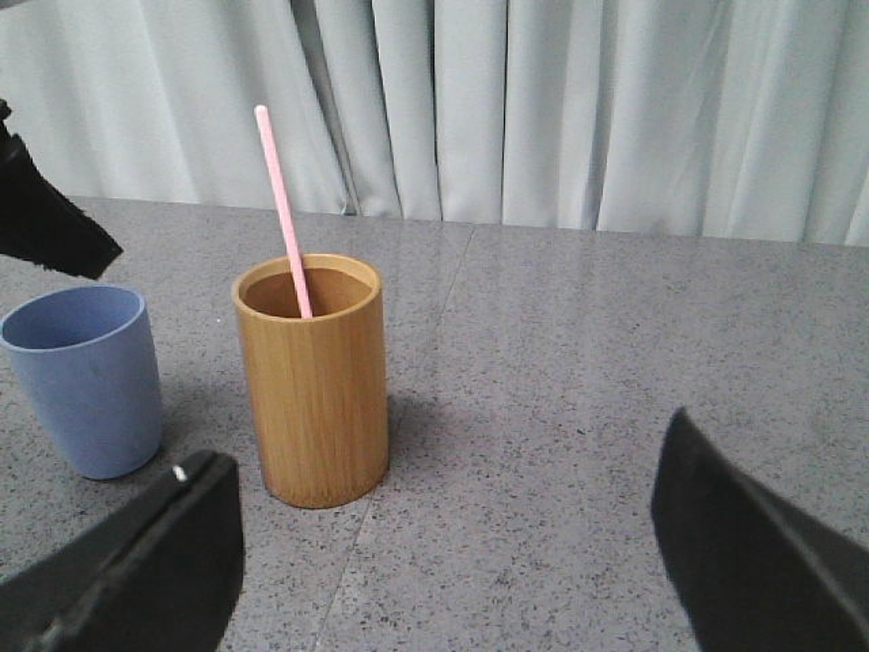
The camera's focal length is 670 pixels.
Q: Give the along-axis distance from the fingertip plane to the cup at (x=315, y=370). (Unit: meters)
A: 0.217 m.
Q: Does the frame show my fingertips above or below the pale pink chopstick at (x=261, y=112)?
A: Below.
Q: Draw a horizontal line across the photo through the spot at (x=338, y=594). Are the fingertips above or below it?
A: Above.
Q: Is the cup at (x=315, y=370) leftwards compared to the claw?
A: Yes.
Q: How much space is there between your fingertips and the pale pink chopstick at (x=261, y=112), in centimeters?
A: 32.5 cm.
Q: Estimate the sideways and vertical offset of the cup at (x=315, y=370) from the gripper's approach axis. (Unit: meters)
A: 0.064 m left; 0.081 m down.
